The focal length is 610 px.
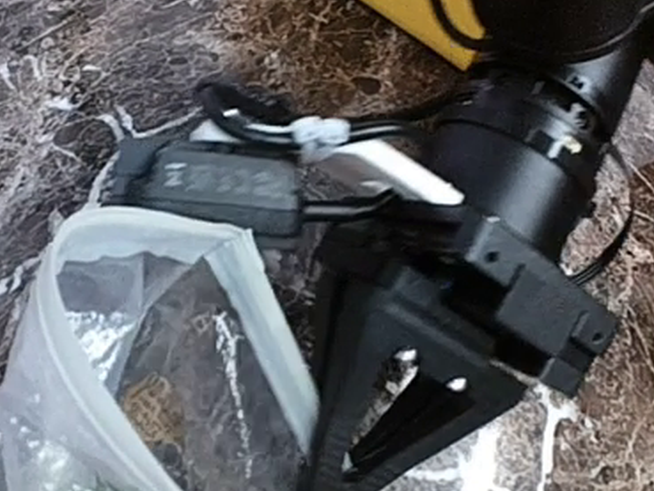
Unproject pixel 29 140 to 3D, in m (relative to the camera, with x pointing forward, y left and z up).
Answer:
(0.269, 0.143, 0.053)

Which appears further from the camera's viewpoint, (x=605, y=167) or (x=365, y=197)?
(x=605, y=167)

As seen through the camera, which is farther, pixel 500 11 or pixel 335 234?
pixel 335 234

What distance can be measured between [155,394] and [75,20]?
0.234m

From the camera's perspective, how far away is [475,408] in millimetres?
184

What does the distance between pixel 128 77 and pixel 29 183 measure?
0.277 feet

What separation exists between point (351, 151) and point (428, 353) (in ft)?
0.204

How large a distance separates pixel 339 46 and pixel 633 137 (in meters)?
0.213

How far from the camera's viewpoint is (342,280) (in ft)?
0.633

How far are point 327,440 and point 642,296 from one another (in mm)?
220

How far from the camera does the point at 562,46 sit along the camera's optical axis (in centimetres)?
15.5

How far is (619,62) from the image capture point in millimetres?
180

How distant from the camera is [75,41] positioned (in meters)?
0.312

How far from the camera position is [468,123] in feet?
0.607

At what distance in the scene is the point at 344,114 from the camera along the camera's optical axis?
0.324 metres

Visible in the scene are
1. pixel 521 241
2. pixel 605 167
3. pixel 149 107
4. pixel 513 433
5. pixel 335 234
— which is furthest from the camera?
pixel 605 167

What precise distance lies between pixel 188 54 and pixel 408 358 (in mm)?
226

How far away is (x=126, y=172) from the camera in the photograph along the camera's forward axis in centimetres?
14.9

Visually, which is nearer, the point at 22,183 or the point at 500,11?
the point at 500,11

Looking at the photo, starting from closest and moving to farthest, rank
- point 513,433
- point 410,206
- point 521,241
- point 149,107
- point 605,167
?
1. point 521,241
2. point 410,206
3. point 513,433
4. point 149,107
5. point 605,167

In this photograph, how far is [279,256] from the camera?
0.267 m

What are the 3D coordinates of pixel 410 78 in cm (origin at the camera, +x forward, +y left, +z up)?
(35.4, -5.1, 9.9)

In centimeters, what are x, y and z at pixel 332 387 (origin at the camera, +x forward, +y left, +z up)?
(18.0, -0.2, -4.3)
